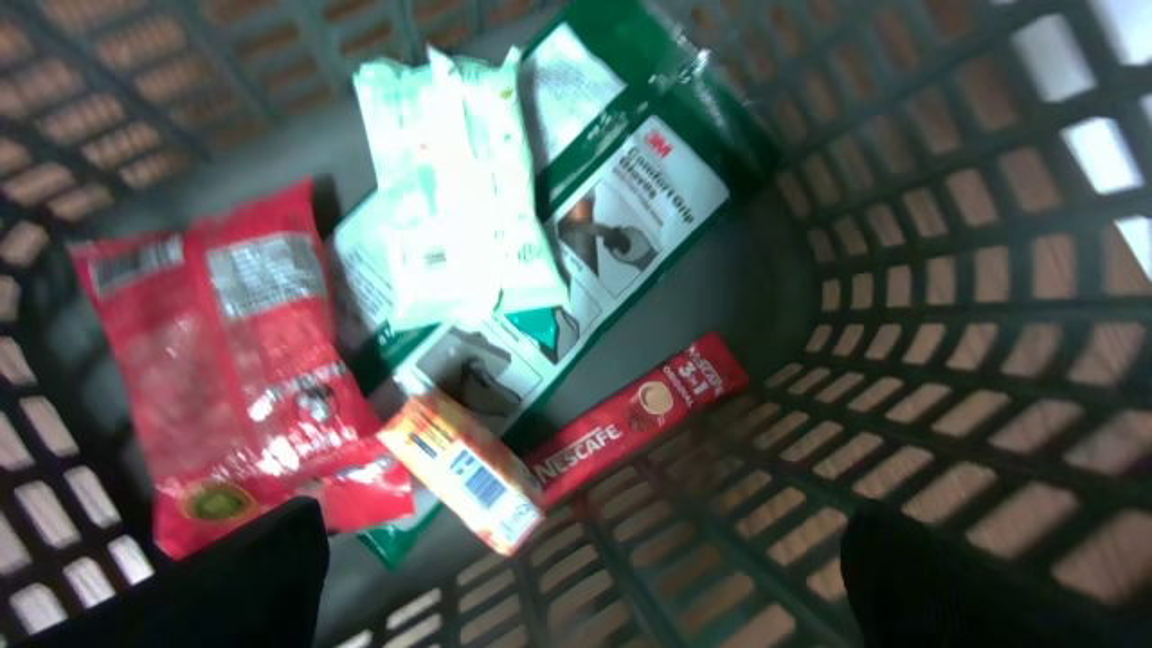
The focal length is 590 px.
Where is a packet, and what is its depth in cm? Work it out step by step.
Location: (254, 416)
Edge pixels: (131, 413), (335, 352)
Apparent size = sqrt((335 - 131)**2 + (413 - 352)**2) = 213 px
Physical size ~ 9.0 cm
Depth = focal length * physical size / apparent size = 590 * 9.0 / 213 = 24.9 cm
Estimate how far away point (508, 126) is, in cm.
27.4
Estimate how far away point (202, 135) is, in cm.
23.6
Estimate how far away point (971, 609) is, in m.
0.066
